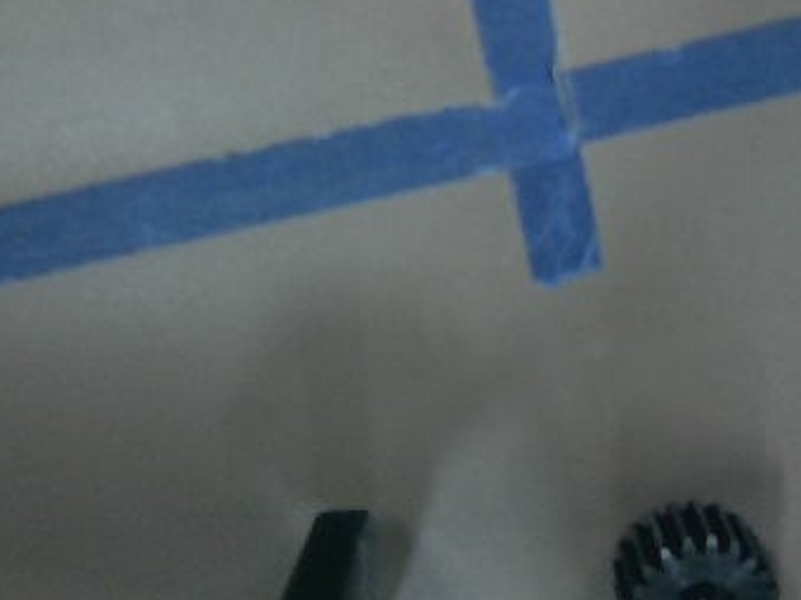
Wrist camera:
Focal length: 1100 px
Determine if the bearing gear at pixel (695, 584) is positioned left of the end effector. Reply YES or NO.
NO.
